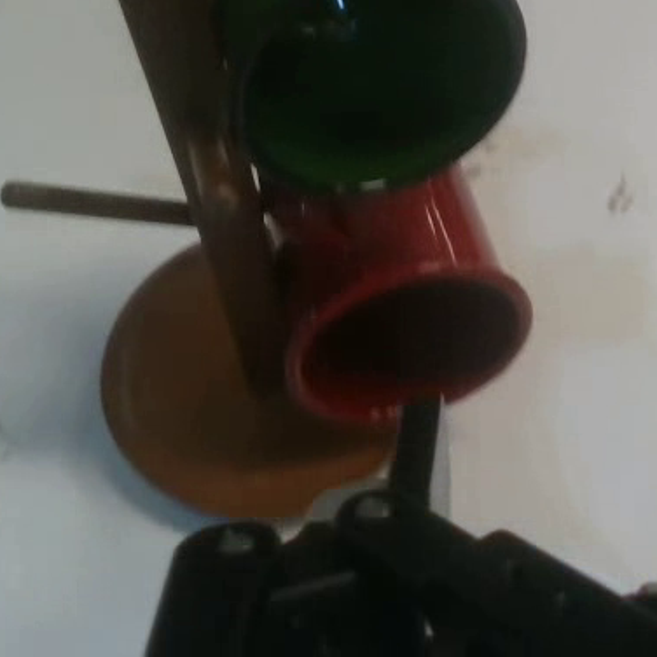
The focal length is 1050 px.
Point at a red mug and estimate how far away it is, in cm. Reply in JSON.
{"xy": [408, 311], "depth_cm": 46.3}
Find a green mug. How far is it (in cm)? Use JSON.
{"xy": [378, 44], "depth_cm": 35.7}
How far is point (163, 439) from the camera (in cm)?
45.8
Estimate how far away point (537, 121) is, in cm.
59.6
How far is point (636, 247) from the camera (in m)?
0.551
